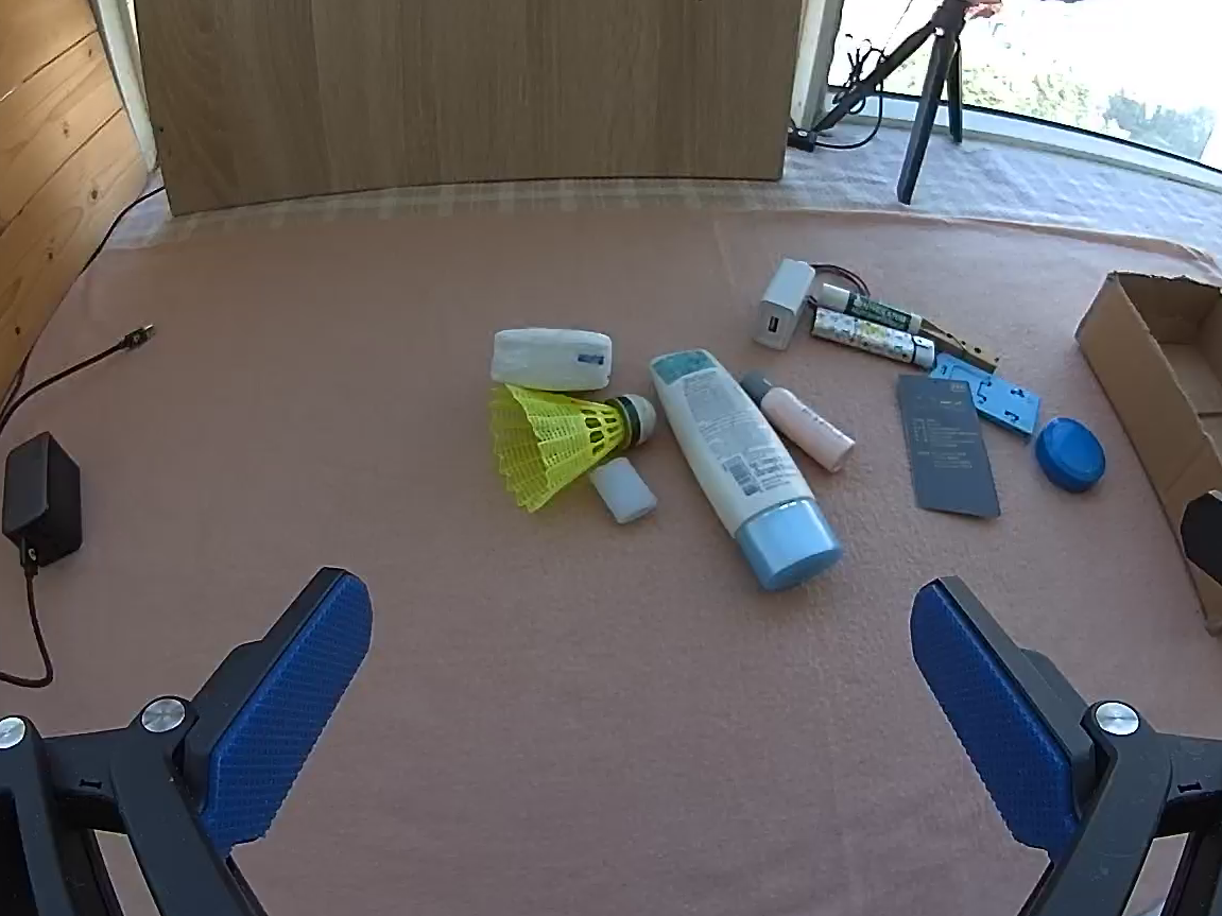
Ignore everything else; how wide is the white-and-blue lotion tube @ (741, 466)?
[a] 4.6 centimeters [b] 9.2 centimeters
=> a
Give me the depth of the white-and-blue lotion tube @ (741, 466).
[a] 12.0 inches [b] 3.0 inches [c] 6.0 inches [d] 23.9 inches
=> a
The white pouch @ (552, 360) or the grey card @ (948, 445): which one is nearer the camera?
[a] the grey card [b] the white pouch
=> b
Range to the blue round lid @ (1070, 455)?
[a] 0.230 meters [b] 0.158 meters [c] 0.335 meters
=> c
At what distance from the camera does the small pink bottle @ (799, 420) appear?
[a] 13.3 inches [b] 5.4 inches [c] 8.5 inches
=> a
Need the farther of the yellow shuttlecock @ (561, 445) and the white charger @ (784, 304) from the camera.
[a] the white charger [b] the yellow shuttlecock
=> a
